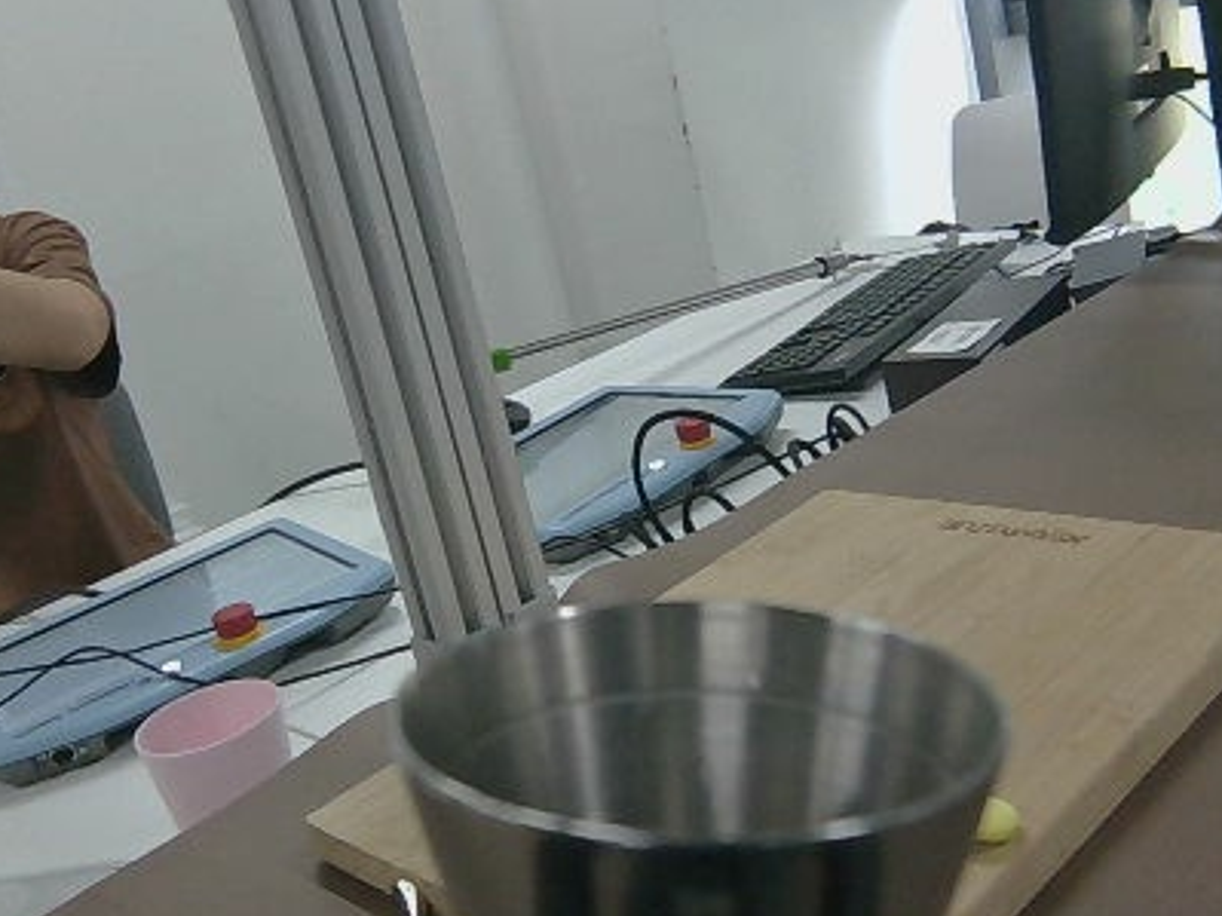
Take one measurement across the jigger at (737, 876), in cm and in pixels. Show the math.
Physical span ≈ 8.9 cm
Edges: (442, 876), (957, 876)
Span in the image = 957 - 442 = 515 px
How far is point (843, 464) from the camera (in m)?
0.805
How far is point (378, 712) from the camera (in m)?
0.621
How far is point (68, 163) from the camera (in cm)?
249.2
